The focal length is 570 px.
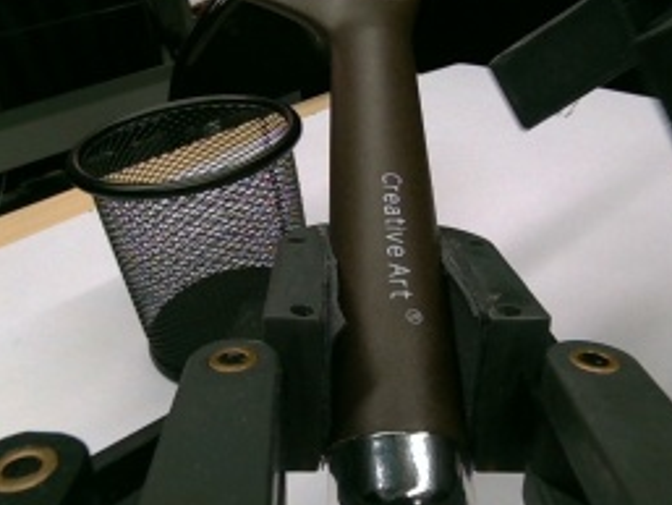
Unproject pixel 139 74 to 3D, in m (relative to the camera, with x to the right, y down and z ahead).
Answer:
(-0.567, -0.514, 1.668)

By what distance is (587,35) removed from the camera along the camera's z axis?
0.541ft

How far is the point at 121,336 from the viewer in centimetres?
28.0

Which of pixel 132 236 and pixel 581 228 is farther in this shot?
pixel 581 228

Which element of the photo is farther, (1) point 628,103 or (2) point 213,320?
(1) point 628,103

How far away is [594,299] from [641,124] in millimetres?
224

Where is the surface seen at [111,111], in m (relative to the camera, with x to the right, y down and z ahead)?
(-0.627, -0.393, 1.605)

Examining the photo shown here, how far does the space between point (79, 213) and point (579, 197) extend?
341 mm

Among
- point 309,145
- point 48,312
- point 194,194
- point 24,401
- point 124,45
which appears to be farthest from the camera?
point 124,45

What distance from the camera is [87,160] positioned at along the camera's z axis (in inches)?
8.53

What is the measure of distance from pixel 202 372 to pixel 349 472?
2.5 cm

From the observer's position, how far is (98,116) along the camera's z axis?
1592mm

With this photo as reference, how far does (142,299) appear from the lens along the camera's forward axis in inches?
9.02

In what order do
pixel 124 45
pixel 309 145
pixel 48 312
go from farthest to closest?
pixel 124 45
pixel 309 145
pixel 48 312

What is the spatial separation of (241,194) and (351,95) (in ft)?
0.34

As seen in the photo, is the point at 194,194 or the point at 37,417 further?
the point at 37,417

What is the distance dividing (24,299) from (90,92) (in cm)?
141.6

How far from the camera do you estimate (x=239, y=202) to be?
0.20m

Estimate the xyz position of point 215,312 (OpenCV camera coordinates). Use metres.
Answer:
(-0.048, 0.024, 0.225)

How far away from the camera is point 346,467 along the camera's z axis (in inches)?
3.09

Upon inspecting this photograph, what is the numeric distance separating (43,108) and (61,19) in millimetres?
400

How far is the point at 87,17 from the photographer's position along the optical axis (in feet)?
5.88

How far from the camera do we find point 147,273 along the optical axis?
0.22 metres
